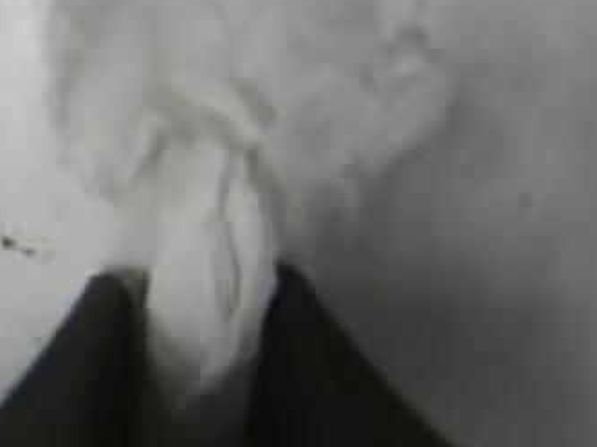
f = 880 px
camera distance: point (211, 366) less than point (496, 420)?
Yes.
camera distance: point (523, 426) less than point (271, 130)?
No.
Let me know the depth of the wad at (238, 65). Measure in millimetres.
101
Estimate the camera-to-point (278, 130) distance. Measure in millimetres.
103
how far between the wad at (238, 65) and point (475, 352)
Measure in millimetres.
48
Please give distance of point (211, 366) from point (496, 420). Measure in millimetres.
42
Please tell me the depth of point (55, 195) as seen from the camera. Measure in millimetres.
104
